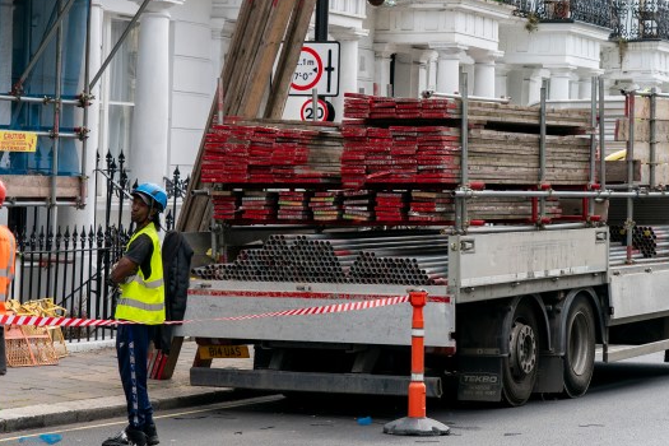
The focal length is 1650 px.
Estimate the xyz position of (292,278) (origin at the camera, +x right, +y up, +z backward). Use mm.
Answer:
(-331, -435, -12940)

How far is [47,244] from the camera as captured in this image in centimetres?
1641

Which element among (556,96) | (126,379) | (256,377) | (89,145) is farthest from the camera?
(556,96)

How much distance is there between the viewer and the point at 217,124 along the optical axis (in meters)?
14.1

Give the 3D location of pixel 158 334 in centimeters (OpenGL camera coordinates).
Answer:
(-117, -74, -1092)

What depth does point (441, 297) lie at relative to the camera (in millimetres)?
12403

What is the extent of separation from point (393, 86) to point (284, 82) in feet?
42.5

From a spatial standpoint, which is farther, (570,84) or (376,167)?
(570,84)

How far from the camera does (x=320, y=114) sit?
1687cm

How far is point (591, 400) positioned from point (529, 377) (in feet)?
3.28

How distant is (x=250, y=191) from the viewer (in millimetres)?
13904

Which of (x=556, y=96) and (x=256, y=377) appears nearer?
(x=256, y=377)

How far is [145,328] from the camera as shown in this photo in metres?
10.8

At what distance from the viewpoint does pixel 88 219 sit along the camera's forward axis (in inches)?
747

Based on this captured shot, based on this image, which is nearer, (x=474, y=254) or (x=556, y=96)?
(x=474, y=254)

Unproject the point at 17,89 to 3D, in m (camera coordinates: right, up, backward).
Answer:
(-3.32, 1.39, -17.17)

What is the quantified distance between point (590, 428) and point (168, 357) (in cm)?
394

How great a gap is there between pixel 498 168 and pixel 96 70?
339 inches

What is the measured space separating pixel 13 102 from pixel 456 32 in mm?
11267

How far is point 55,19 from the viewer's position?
56.0 feet

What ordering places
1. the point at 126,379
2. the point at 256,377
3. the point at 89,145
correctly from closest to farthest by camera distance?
the point at 126,379 → the point at 256,377 → the point at 89,145

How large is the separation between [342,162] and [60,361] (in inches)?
160

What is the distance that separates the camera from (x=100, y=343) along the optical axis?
17.1 m
